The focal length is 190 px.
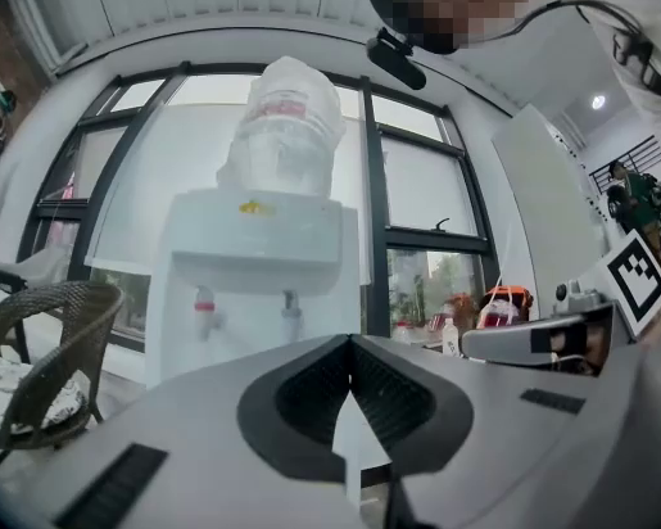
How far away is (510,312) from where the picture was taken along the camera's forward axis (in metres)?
0.761

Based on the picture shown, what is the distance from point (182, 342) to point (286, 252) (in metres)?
0.198

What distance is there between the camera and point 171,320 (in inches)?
8.97

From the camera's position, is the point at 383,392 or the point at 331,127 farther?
the point at 331,127

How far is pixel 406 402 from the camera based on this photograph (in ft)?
0.212

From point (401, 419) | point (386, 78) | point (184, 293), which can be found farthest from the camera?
point (386, 78)

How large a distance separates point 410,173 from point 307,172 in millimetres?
1065

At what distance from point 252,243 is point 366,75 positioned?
1.932 metres

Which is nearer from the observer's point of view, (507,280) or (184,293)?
(184,293)

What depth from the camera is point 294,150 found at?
0.336 m

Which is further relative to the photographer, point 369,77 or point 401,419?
point 369,77

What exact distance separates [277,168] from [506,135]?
1621 millimetres

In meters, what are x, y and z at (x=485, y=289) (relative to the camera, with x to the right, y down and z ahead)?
(1.083, 0.202, 1.128)

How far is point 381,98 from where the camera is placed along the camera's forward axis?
134.6 centimetres

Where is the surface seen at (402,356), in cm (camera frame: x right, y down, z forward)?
(3.1, 4.1, 7.9)

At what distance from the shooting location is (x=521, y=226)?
870mm

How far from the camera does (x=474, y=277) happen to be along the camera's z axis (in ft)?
3.848

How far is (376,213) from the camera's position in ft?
3.171

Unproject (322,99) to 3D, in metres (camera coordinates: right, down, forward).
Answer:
(-0.027, -0.423, 0.396)

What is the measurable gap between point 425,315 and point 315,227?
1.023 metres

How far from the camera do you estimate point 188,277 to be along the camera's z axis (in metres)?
0.250

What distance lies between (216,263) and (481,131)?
1.914 m

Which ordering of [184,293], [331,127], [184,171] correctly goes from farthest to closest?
[184,171]
[331,127]
[184,293]
